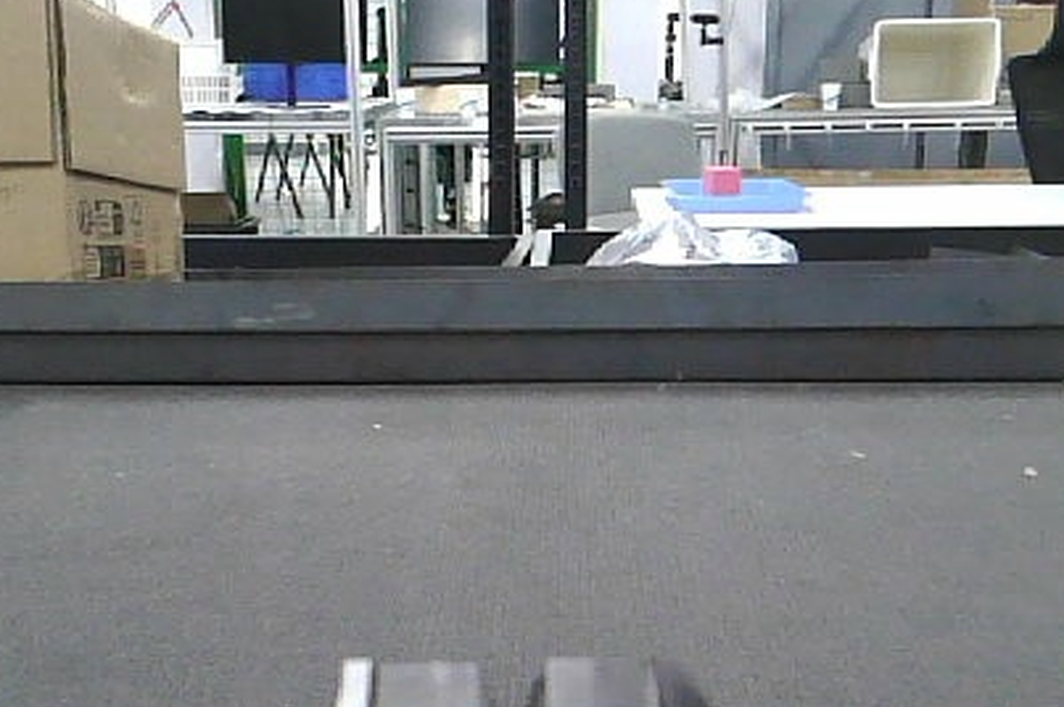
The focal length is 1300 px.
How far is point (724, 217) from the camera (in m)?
2.064
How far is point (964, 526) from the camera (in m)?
0.650
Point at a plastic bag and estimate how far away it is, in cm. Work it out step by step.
Position in the image: (671, 241)
Edges: (611, 240), (780, 240)
Span in pixels = 780 - 611 = 169 px
Physical span ≈ 21.3 cm
Depth = focal length * physical span / span in pixels = 1300 * 21.3 / 169 = 163.8 cm
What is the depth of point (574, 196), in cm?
190.8
